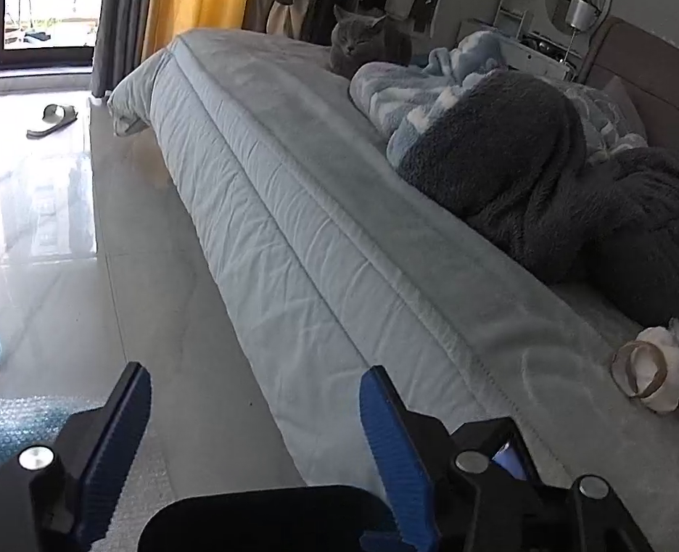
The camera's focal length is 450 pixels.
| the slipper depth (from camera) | 1246 mm |
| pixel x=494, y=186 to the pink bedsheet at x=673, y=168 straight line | not in this picture |
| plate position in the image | no plate in this image |
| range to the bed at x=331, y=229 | 443 mm |
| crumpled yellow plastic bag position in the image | not in the image |
